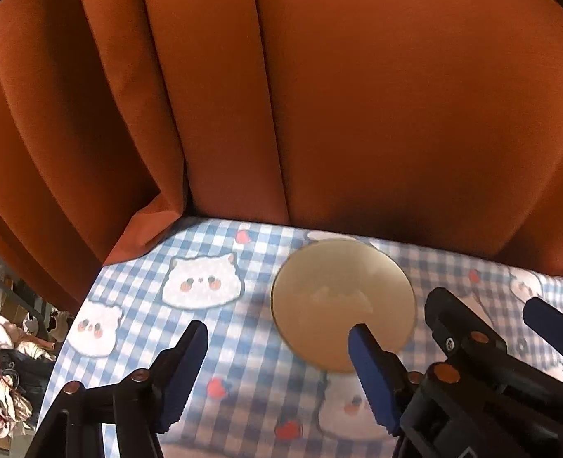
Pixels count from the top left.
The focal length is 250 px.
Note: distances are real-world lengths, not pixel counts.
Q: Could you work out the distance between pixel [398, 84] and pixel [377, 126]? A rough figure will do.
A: 49 mm.
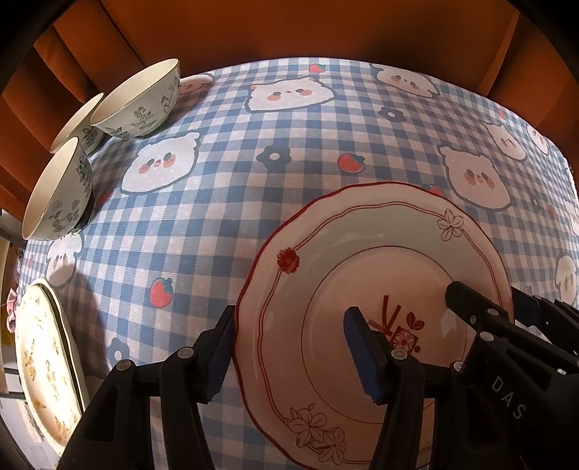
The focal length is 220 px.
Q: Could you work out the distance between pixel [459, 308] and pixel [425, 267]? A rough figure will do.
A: 38 mm.
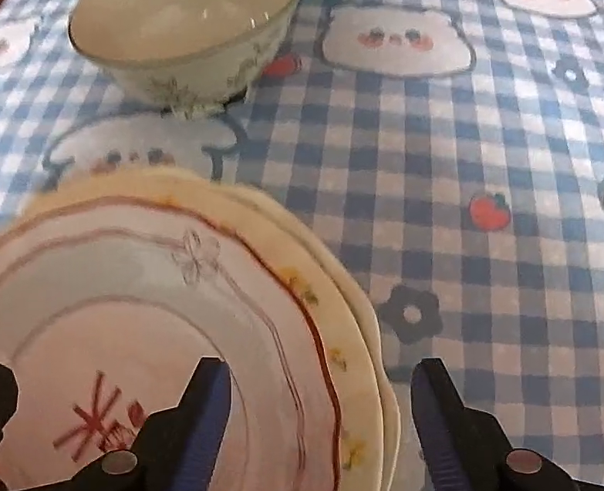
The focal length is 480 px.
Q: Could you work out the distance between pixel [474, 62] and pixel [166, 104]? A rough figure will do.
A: 195 mm.
